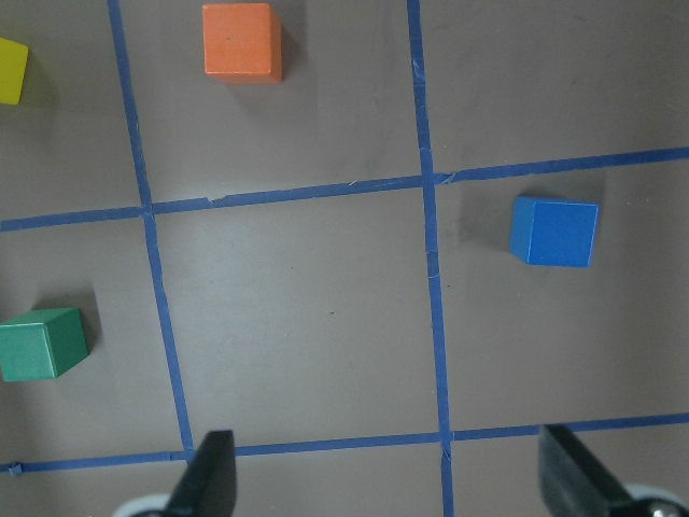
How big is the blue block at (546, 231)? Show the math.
Actual span: about 6.2 cm
Edge pixels: (511, 228), (593, 235)
Apparent span = sqrt((593 - 511)^2 + (235 - 228)^2) = 82 px
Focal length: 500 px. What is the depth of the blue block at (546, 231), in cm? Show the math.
Depth = focal length * actual span / apparent span = 500 * 6.2 / 82 = 37.8 cm
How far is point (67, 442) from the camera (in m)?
0.487
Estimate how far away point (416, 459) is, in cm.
47.4
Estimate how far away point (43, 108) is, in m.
0.425
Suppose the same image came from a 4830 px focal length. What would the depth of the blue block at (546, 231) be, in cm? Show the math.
Depth = focal length * actual span / apparent span = 4830 * 6.2 / 82 = 365.2 cm
